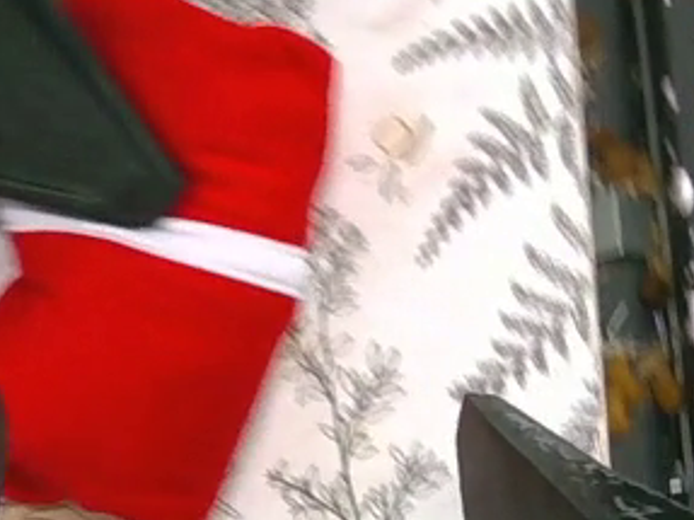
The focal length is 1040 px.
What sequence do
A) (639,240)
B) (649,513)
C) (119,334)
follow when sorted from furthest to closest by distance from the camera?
(639,240)
(119,334)
(649,513)

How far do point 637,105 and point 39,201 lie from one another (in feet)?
0.396

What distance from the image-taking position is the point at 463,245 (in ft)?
0.706

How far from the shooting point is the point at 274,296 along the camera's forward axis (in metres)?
0.200

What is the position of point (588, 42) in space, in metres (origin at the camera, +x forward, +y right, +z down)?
(0.222, 0.049, -0.045)

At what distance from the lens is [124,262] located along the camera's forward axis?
0.635 feet

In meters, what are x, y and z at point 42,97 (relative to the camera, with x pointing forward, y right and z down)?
(0.191, -0.057, -0.030)

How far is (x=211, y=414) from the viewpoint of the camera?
19.7 cm

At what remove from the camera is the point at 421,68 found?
0.740ft

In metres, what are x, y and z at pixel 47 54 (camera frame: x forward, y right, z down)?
(0.191, -0.056, -0.038)

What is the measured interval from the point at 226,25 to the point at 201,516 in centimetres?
9.6

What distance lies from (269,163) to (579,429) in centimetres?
7.8

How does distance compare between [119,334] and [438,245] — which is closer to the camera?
[119,334]

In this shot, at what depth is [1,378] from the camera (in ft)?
0.623

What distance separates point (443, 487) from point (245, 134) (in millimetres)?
78

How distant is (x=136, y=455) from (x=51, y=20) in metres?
0.082

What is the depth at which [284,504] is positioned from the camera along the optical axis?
20.8 centimetres

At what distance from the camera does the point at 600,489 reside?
107 millimetres

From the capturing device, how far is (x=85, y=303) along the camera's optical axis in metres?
0.191

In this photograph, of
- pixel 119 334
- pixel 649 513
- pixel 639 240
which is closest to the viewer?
pixel 649 513

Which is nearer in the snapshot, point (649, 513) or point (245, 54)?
point (649, 513)

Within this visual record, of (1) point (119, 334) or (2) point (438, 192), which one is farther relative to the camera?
(2) point (438, 192)

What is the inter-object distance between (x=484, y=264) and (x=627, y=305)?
0.095 ft
